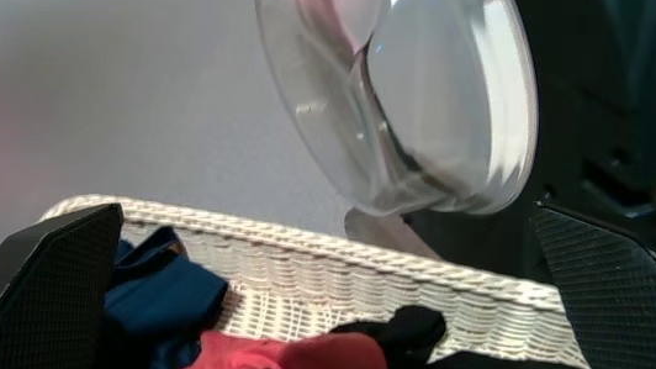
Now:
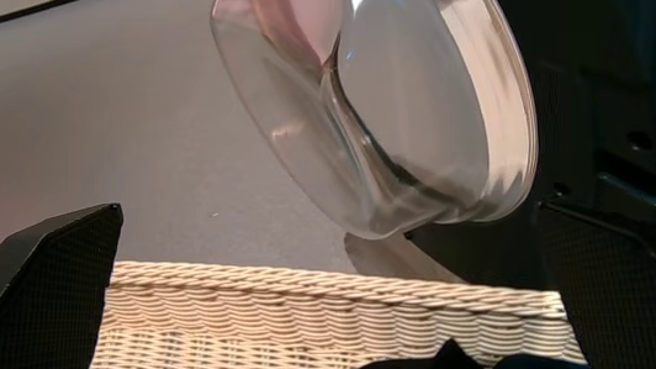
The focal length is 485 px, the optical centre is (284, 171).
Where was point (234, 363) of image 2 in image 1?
[236, 306]
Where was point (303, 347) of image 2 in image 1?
[299, 301]
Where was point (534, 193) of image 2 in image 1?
[525, 193]
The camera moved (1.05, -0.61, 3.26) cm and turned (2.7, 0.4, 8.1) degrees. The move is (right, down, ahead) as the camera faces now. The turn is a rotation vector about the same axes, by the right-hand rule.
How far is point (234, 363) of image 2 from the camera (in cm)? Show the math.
Same point in image 1: (236, 306)
Lens distortion: small
Corrected for the turn = (236, 306) rotated by (-2.7, -0.4, -8.1) degrees = (253, 337)
Disparity in y = 337 − 363 = -26 px
Pixels from centre = 337 − 171 = 166 px
Depth = (focal length × move down − pixels from centre × move ahead) ÷ disparity = (485 × (-0.61) − 166 × 3.26) ÷ (-26) = (-295.85 − 541.16) ÷ (-26) = -837.01 ÷ (-26) = 32.2 cm
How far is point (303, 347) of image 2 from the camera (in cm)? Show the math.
Same point in image 1: (299, 301)
Lens distortion: small
Corrected for the turn = (299, 301) rotated by (-2.7, -0.4, -8.1) degrees = (316, 322)
Disparity in y = 322 − 347 = -25 px
Pixels from centre = 322 − 171 = 151 px
Depth = (focal length × move down − pixels from centre × move ahead) ÷ disparity = (485 × (-0.61) − 151 × 3.26) ÷ (-25) = (-295.85 − 492.26) ÷ (-25) = -788.11 ÷ (-25) = 31.5 cm
